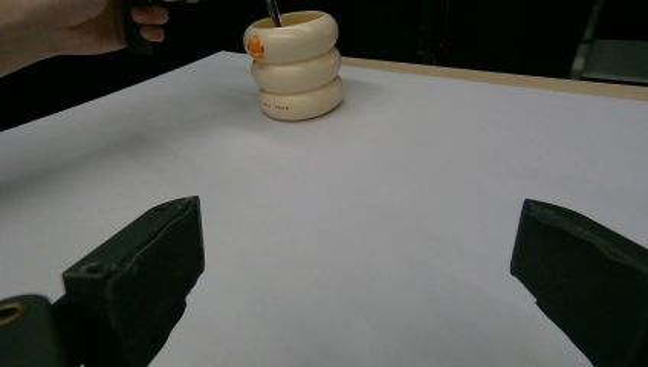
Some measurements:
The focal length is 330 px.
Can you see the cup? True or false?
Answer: true
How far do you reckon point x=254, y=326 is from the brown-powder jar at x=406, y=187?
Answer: I'd need a view that shows the brown-powder jar, and this one doesn't.
